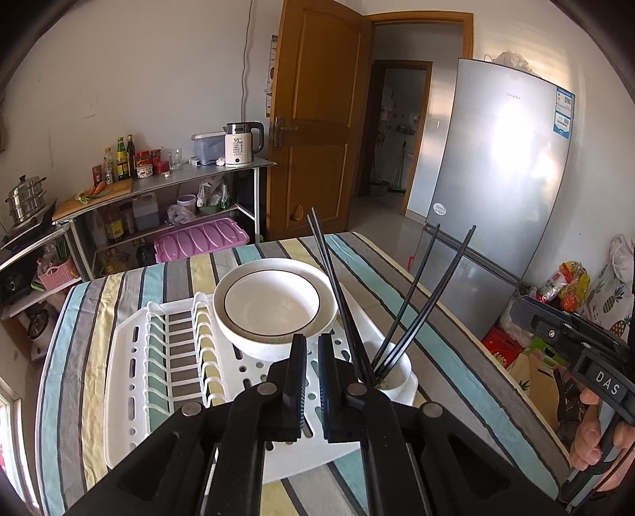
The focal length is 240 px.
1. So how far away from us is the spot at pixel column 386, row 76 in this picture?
Looks like 93.8 in.
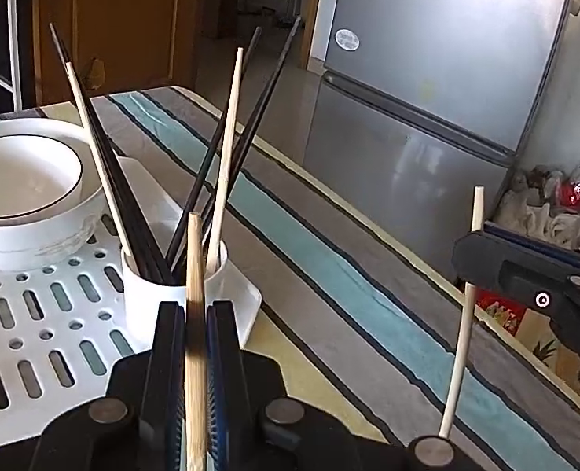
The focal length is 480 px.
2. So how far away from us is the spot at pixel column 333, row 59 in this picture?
Looks like 41.4 in.
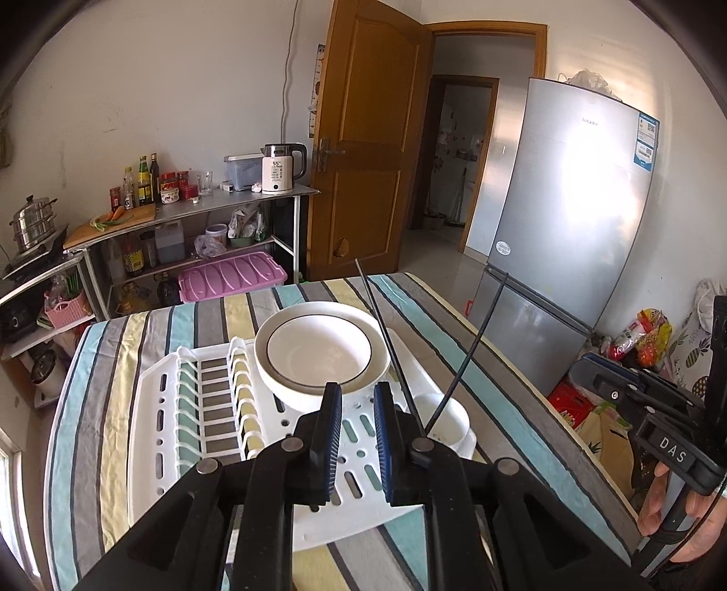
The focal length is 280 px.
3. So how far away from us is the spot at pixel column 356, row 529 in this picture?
Looks like 8.1 in.
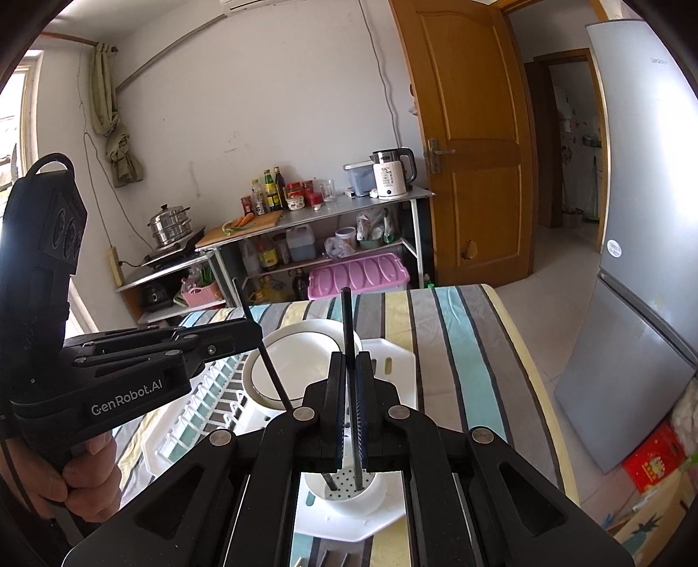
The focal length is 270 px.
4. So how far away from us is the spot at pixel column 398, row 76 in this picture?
Looks like 49.0 in.
